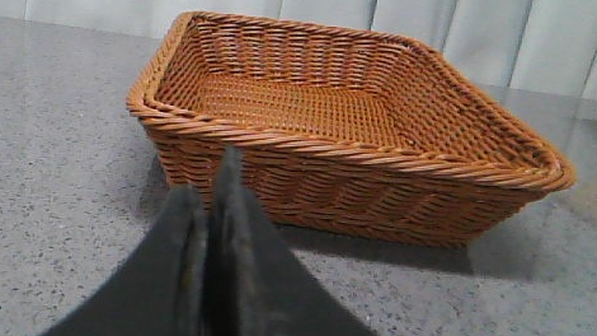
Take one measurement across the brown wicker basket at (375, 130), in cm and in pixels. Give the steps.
True size ≈ 23.8 cm
Opposite edges: (128, 95), (571, 166)
Apparent size = sqrt((571 - 128)^2 + (166 - 95)^2) = 449 px
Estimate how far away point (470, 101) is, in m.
0.45
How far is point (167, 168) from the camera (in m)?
0.34
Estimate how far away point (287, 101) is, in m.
0.57
